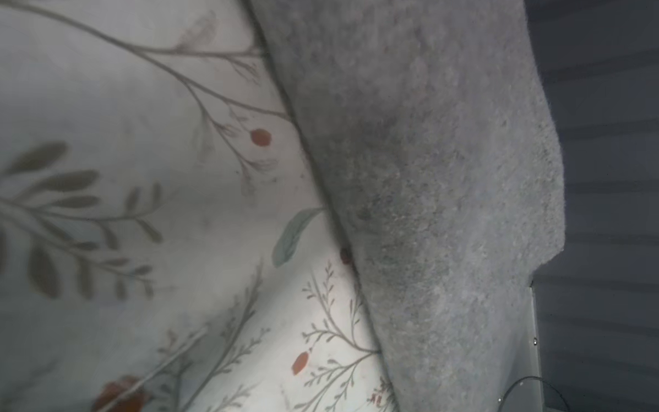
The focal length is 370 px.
At what distance from the camera does the spot at pixel <462, 90> appear? Reply in plain English. Roughly 14cm from the viewpoint.
What's the camera depth reading for the spot at pixel <505, 263>? Reply in plain English. That's 19cm.
Between the spot at pixel <470, 108> and the spot at pixel <163, 166>, what's closest to the camera? Reply in plain English. The spot at pixel <163, 166> sits closer.
Depth check: is the spot at pixel <263, 233> in front of the spot at pixel <123, 226> from the camera's point of view? True or false? False.
In this picture, how far from the camera is the spot at pixel <308, 374>? Reply in plain English. It's roughly 14cm from the lens.
Estimate, in the real 3D scene, the distance from the spot at pixel <308, 374> to the spot at pixel <470, 108>. Reply in plain English. Approximately 12cm.
Next, the distance between the spot at pixel <163, 166> and the spot at pixel <263, 233>. Reply in plain English. Around 4cm, point to point.
